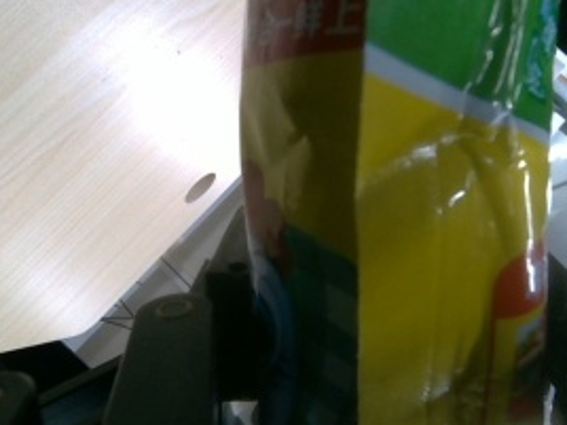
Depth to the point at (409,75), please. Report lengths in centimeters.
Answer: 5.8 centimeters.
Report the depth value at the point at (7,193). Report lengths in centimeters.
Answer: 35.0 centimeters.
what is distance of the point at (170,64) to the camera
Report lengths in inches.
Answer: 14.6 inches.
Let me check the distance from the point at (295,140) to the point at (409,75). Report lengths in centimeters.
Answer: 1.7 centimeters.
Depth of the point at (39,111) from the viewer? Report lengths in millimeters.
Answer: 304 millimeters.
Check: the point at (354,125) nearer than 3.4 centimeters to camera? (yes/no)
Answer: No.
